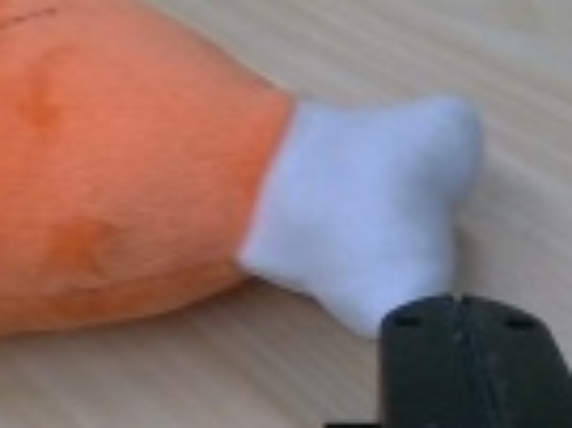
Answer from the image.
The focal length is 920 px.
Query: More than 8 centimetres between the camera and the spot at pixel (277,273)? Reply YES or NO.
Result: YES
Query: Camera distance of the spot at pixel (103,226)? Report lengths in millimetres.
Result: About 145 millimetres from the camera.
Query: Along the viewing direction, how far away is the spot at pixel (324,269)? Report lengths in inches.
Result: About 5.7 inches.
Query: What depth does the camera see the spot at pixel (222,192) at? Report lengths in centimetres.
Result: It's roughly 14.9 centimetres from the lens.
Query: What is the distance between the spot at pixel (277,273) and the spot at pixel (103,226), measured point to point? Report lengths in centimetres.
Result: Best guess: 2.8 centimetres.
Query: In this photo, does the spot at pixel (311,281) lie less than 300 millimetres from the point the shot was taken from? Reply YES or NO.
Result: YES
